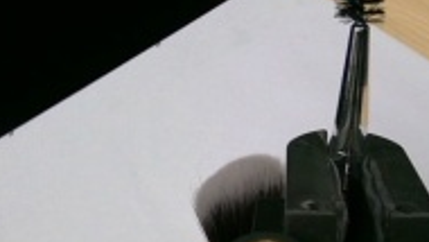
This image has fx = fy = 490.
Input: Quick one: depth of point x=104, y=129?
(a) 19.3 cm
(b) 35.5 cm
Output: b
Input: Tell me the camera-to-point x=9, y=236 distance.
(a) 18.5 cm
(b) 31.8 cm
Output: b
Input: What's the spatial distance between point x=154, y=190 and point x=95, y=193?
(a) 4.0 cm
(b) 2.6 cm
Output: a
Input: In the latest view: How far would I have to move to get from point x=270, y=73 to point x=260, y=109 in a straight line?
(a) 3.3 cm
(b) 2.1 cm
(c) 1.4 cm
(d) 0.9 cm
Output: a
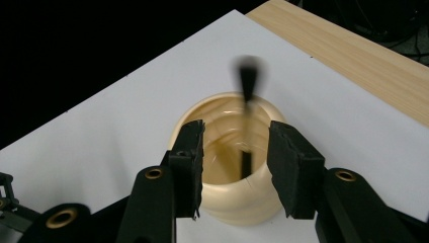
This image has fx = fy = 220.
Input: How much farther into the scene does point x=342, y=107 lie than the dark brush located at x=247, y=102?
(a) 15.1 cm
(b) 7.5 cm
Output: b
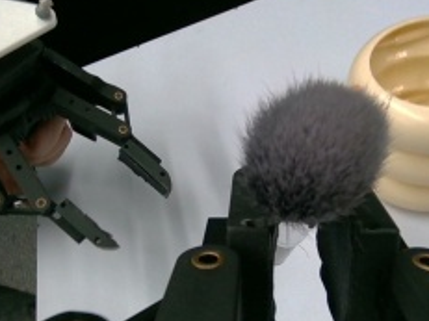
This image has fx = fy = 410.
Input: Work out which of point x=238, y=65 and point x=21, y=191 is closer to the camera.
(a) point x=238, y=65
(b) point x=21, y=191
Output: b
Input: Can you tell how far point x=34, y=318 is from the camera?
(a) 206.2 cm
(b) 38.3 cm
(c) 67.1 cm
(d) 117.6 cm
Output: b
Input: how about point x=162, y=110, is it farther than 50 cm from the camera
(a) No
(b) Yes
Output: a
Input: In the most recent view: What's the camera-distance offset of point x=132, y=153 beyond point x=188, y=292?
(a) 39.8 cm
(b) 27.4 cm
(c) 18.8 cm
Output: c
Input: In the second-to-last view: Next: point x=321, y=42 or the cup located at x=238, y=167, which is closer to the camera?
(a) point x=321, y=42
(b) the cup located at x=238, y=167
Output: b
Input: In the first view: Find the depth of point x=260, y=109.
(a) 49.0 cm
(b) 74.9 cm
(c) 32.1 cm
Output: c
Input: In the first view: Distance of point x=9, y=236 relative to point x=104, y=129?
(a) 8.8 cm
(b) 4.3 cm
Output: a
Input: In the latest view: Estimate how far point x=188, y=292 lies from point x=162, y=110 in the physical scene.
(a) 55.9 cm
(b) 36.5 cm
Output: b
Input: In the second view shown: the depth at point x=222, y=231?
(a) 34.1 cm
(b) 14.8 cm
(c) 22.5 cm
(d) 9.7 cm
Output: c
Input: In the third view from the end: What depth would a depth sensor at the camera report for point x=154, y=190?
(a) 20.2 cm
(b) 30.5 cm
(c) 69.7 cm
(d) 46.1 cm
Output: b
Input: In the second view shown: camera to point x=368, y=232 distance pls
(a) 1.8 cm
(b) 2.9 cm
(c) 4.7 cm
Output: c
